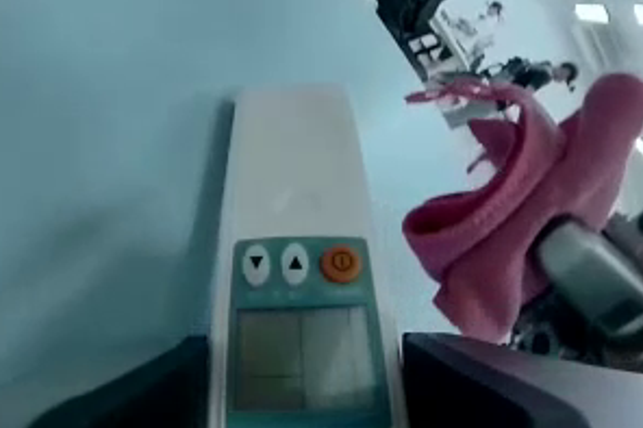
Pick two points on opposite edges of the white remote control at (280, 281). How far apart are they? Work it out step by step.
Actual size ≈ 4.7 cm
Endpoints: (213, 281), (374, 281)
Apparent size = 374 - 213 = 161 px
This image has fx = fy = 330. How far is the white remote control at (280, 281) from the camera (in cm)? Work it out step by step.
Distance = focal length * actual size / apparent size = 330 * 4.7 / 161 = 9.6 cm
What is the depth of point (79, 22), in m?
0.112
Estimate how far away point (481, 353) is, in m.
0.064
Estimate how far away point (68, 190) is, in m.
0.089
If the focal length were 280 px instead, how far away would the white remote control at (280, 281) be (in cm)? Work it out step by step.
Distance = focal length * actual size / apparent size = 280 * 4.7 / 161 = 8.2 cm
